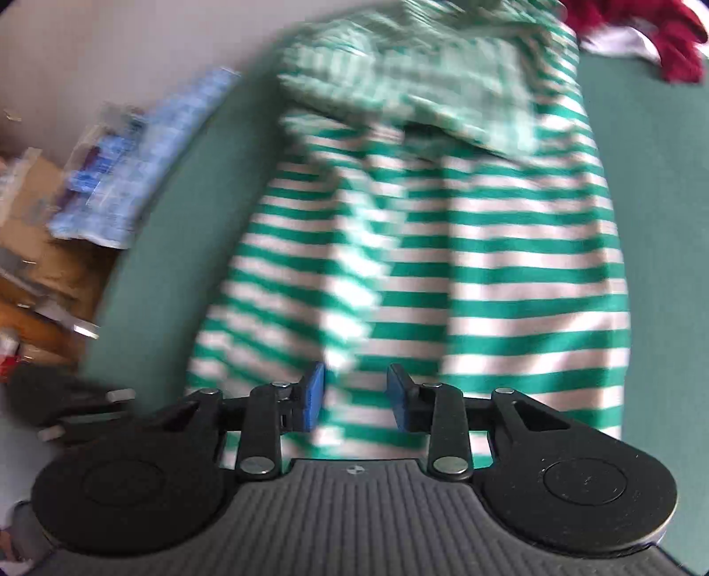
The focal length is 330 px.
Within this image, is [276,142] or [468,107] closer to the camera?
[468,107]

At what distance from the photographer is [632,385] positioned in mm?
128

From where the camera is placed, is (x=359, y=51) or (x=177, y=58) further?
(x=177, y=58)

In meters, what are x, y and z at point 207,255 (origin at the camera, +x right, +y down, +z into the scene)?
(-0.141, -0.039, 0.283)

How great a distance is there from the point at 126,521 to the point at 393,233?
0.205m

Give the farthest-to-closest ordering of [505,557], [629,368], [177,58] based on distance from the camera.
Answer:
[177,58] > [629,368] > [505,557]

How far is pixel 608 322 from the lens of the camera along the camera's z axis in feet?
0.467

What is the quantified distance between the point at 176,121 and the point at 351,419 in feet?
1.918

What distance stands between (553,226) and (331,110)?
0.207 meters

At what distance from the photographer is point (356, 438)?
16.9cm

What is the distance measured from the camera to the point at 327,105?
255mm

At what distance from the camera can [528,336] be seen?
0.156m

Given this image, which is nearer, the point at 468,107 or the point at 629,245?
the point at 629,245

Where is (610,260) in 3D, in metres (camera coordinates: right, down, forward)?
(0.153, -0.022, 0.154)

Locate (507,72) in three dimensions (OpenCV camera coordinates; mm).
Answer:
(137, -205, 223)

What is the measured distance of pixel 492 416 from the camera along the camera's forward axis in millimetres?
81

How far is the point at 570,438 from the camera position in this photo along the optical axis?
0.189 feet

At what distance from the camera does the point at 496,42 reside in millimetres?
235

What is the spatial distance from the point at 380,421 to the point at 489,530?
134mm

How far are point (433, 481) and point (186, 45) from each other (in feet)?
2.668

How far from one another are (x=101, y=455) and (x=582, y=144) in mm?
307

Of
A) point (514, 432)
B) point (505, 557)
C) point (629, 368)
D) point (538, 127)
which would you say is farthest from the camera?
point (538, 127)

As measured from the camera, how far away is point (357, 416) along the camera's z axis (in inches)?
6.83
